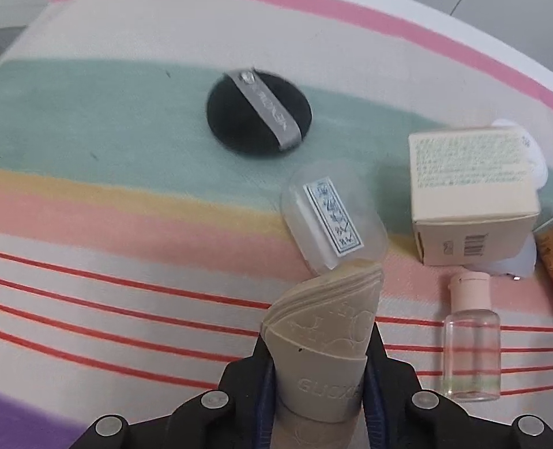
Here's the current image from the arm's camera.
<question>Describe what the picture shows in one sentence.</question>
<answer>A black gripper holds a beige item above a striped surface with a black round puff, a pale rounded item with a label, a cream box and a small clear bottle on it.</answer>
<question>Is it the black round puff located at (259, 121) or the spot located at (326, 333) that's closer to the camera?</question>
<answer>The spot located at (326, 333).</answer>
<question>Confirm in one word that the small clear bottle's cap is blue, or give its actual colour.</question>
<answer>Pink</answer>
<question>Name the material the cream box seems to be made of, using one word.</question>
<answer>Cardboard</answer>
